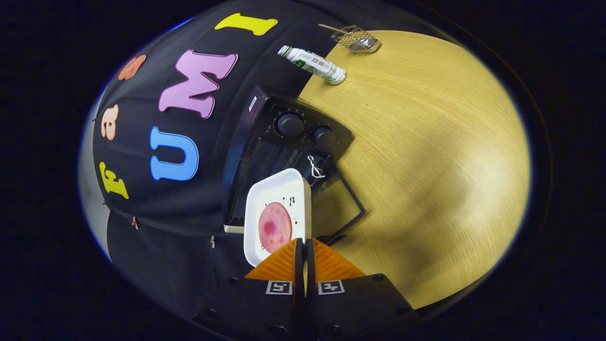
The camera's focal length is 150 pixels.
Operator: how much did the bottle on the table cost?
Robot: i can't tell what it cost from a photo.
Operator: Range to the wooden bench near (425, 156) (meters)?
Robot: 0.177 m
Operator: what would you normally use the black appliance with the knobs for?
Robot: heating or toasting food
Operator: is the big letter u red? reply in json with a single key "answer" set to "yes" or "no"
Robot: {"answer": "no"}
